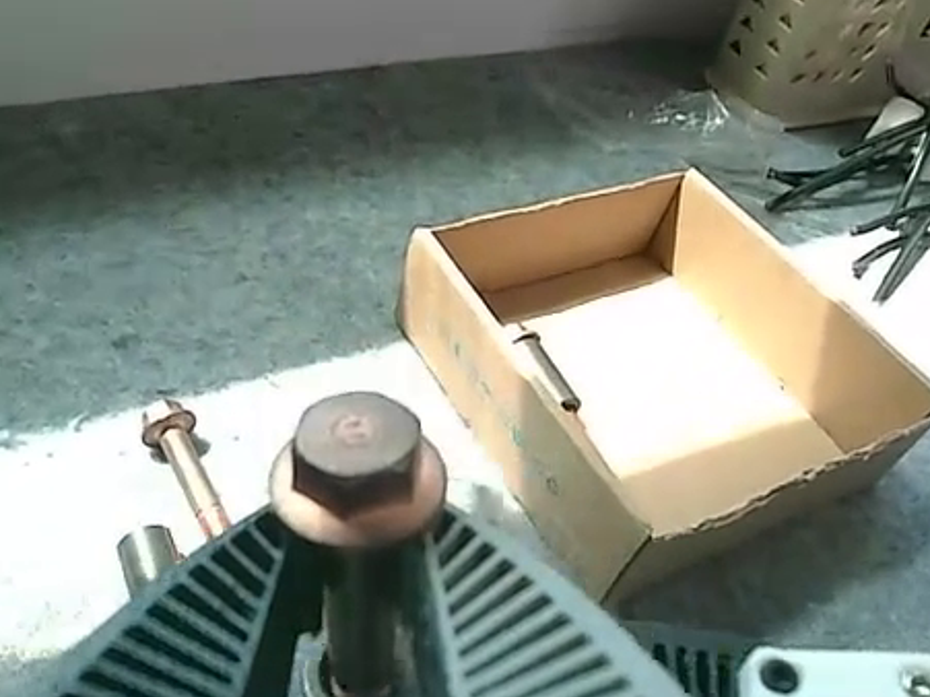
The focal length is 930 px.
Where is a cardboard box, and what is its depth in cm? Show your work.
Location: (743, 403)
Edges: (562, 198), (779, 520)
Span in pixels = √((779 − 562)² + (520 − 198)²) = 388 px
Actual span ≈ 15.7 cm
Distance from the camera = focal length × actual span ÷ span in pixels = 930 × 15.7 ÷ 388 = 37.6 cm
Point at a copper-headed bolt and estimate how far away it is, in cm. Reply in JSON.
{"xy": [165, 423], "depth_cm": 32.5}
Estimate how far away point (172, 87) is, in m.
0.496
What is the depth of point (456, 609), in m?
0.102
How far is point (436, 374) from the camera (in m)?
0.376
